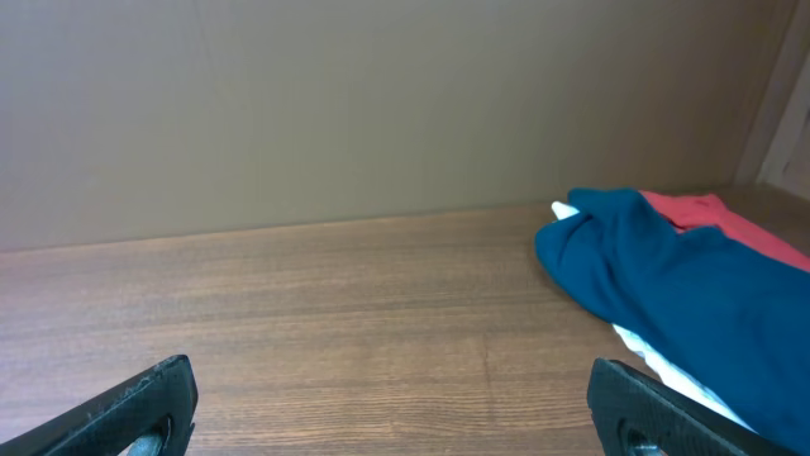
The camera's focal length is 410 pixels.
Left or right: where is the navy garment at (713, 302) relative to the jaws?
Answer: Right, I think.
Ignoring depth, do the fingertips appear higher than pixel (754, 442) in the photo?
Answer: Yes.
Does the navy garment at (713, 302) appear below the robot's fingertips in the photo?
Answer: No.
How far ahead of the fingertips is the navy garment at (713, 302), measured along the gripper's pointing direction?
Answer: 19.6 centimeters or so.
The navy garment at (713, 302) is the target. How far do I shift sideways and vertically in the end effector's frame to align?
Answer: Move 24.3 centimeters right and 11.4 centimeters down.
